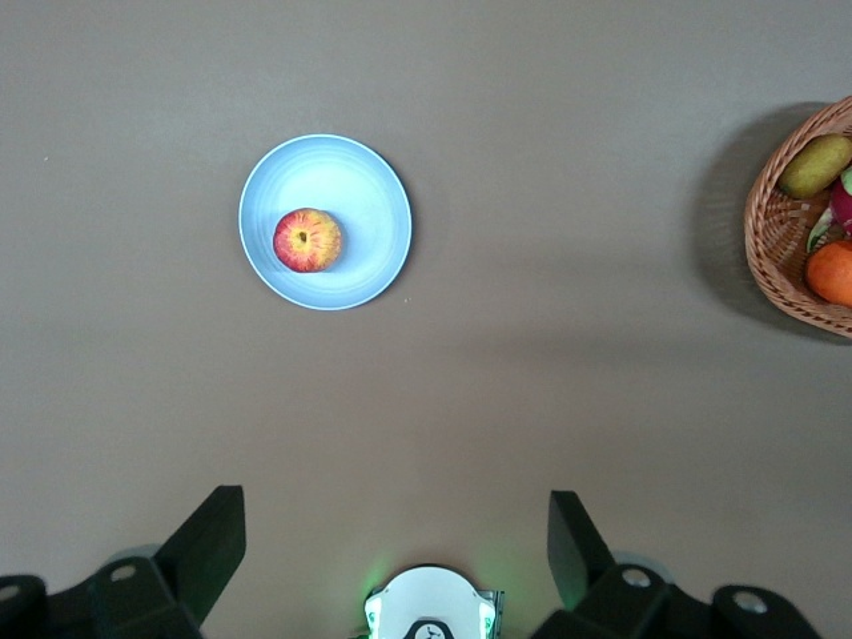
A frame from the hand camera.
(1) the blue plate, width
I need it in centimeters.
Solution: Approx. 20 centimetres.
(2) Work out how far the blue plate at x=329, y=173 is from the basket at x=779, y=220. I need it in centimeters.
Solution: Approx. 51 centimetres.
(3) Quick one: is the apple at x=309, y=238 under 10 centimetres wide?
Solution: Yep.
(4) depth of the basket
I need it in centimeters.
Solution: Approx. 58 centimetres.
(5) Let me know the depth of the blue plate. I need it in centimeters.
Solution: Approx. 60 centimetres.
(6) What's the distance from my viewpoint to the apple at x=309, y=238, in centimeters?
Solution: Approx. 56 centimetres.
